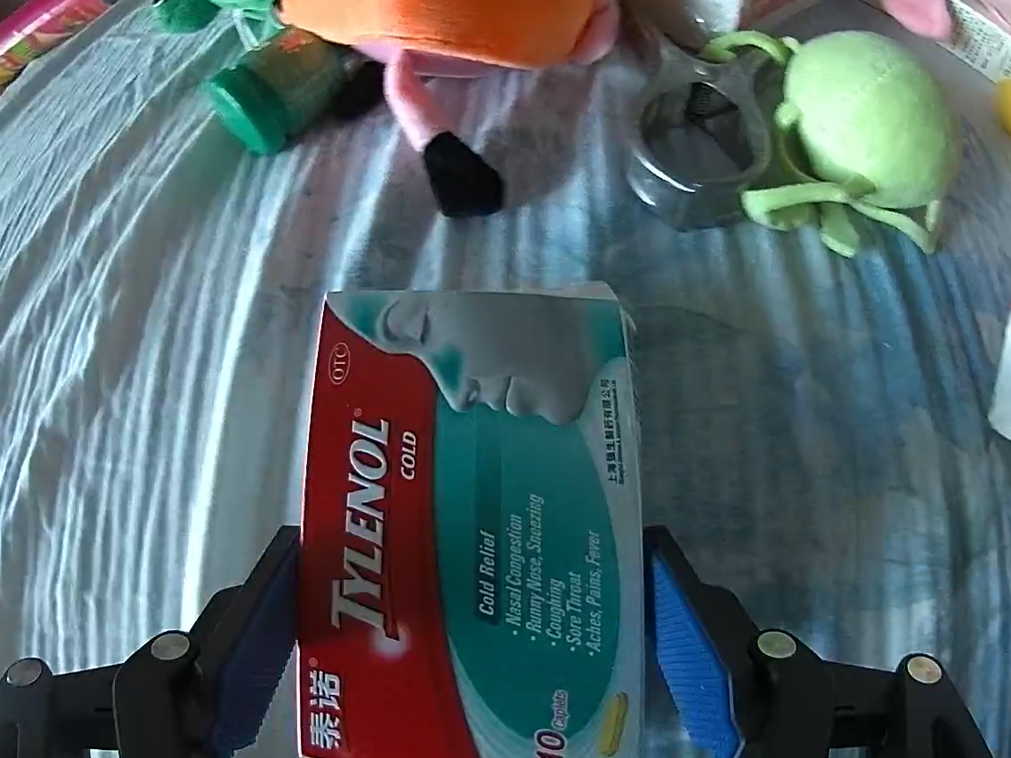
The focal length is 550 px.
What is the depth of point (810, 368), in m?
0.128
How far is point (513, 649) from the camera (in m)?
0.093
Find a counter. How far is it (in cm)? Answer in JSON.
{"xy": [67, 404], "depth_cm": 16.3}
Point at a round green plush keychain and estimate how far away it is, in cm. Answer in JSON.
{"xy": [872, 137], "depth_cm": 11.4}
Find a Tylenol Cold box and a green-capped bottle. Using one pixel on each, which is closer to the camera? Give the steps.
Tylenol Cold box: at (472, 537), depth ≈ 10.1 cm
Green-capped bottle: at (276, 88), depth ≈ 16.3 cm
Depths: 10.1 < 16.3
Closer to the camera: Tylenol Cold box
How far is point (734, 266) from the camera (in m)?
0.142
